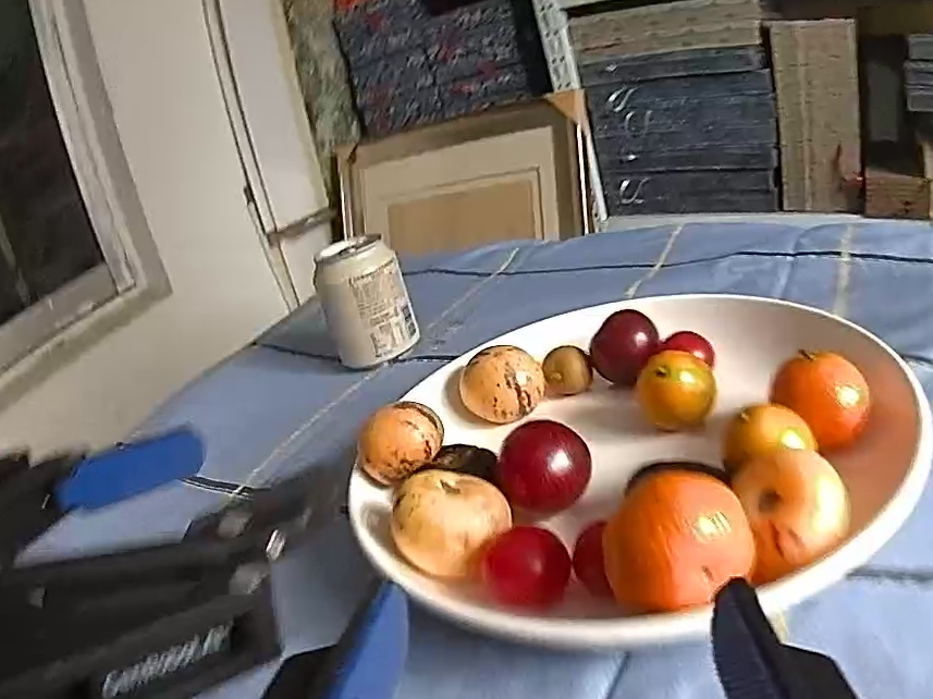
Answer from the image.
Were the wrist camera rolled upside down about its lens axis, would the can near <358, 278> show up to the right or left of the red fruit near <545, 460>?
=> right
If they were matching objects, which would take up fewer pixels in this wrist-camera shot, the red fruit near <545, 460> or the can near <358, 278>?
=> the can
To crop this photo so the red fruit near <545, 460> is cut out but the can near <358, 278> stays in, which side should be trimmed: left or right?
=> right
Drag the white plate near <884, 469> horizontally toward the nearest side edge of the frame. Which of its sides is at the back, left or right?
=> left
